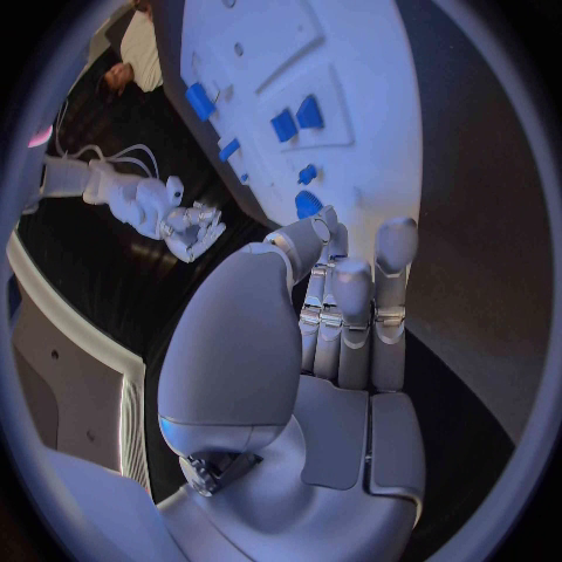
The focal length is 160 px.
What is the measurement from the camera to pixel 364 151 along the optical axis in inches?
3.96

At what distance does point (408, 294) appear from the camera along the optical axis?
160 millimetres

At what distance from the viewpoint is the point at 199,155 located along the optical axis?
0.92 metres

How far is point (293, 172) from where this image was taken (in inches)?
7.83

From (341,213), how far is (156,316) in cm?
165.9

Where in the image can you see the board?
[269, 48]

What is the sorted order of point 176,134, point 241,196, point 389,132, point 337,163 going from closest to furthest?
point 389,132, point 337,163, point 241,196, point 176,134

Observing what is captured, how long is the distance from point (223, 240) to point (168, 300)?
26.96 inches

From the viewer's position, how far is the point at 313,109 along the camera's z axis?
9.4 centimetres

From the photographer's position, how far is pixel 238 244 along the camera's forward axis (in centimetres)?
109.0

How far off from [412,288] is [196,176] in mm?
1318

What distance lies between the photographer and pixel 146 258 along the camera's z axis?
100.2cm

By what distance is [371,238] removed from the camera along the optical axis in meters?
0.16

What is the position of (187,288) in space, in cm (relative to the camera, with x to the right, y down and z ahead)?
(-84.3, 7.2, 124.5)

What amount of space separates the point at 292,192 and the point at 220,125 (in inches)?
7.86

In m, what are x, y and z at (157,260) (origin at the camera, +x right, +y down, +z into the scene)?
(-1.041, -0.119, 1.058)

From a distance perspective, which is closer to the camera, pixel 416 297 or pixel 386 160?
pixel 386 160

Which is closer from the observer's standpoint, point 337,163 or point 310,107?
point 310,107
